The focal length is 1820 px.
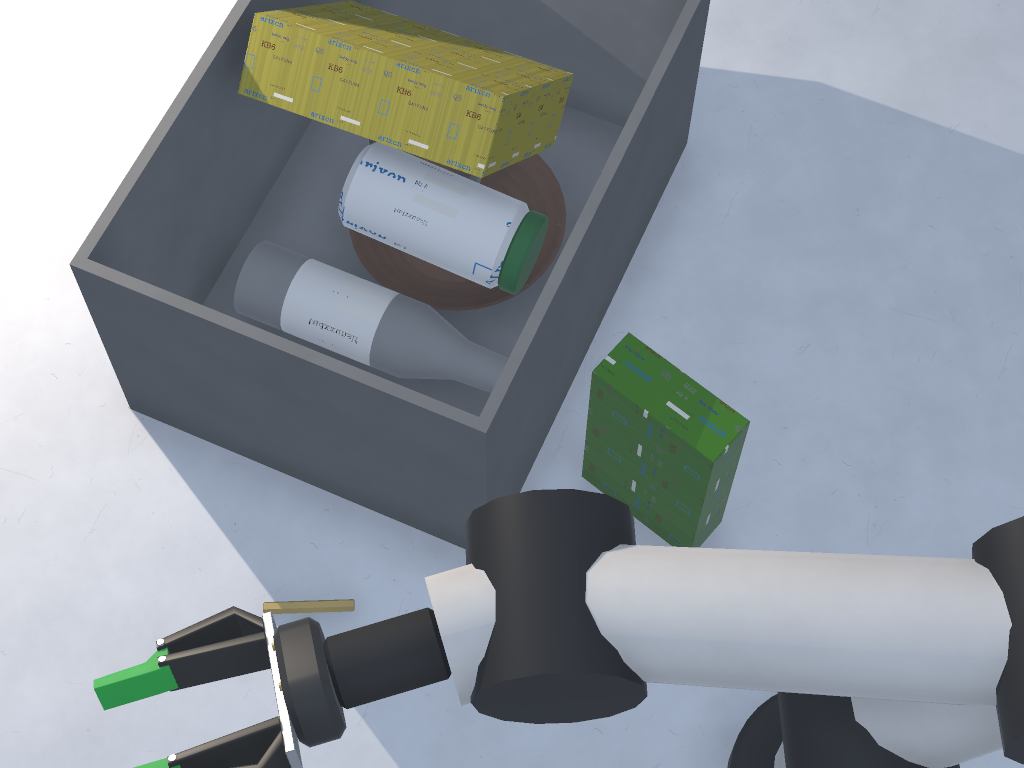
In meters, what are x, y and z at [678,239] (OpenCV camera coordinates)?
(0.134, -0.116, 1.463)

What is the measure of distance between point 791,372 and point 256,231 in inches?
17.29

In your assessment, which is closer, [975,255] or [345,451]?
[345,451]

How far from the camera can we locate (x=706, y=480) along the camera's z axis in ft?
3.979

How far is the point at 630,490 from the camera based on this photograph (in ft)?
4.335

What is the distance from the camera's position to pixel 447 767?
127.2cm

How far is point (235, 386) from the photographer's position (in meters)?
1.258

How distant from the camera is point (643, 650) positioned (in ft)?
3.417

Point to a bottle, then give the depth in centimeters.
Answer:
(359,319), 136.0 centimeters

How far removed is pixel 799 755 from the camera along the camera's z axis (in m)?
1.085

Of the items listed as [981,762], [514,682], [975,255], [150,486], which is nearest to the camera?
[514,682]

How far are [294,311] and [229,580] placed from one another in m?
0.207

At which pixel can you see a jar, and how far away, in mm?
(442, 217), 1333 mm

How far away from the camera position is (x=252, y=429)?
4.323 ft

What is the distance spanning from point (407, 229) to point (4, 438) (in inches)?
13.67

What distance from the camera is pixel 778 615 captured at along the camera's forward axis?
1007 mm

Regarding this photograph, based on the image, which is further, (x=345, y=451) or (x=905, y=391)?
(x=905, y=391)

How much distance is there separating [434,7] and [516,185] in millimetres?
159

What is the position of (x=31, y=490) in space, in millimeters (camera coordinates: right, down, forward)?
(-359, 80, 1363)
